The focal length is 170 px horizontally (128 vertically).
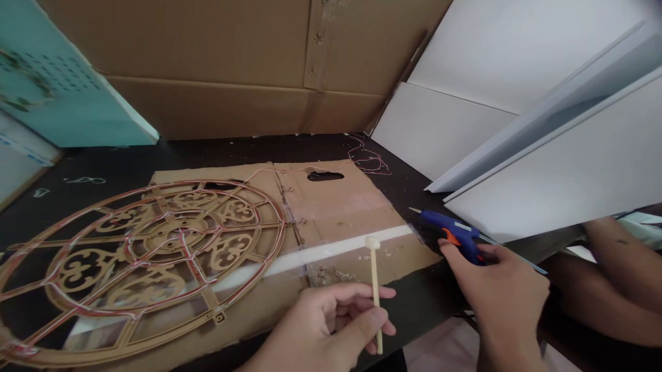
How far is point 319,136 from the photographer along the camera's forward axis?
0.564 meters

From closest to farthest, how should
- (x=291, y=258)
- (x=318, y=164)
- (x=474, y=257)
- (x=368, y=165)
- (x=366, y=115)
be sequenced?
(x=291, y=258) < (x=474, y=257) < (x=318, y=164) < (x=368, y=165) < (x=366, y=115)

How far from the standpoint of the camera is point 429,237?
0.292m

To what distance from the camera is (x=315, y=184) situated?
0.347 metres

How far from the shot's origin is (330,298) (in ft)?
0.495

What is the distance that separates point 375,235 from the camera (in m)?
0.276

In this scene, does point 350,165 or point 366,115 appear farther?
point 366,115

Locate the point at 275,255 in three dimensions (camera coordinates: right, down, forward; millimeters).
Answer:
(-70, 119, 215)

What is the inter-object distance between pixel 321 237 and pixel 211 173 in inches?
10.44

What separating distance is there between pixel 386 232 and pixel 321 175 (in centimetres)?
20.4

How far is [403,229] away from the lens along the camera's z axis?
0.294 metres

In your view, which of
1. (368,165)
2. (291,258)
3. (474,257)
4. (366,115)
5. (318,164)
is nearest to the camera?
(291,258)

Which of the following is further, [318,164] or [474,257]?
[318,164]

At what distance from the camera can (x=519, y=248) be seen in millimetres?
336

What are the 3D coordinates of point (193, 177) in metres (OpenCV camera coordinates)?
(-0.248, -0.022, 0.302)

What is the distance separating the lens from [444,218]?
298mm

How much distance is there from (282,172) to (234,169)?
0.311 feet

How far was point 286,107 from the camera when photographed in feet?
1.342

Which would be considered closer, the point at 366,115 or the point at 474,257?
the point at 474,257

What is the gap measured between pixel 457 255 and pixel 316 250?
200 millimetres

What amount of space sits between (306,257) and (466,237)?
0.264 meters

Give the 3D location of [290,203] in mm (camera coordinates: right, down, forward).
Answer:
(-68, 39, 293)

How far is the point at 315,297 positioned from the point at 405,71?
0.645m
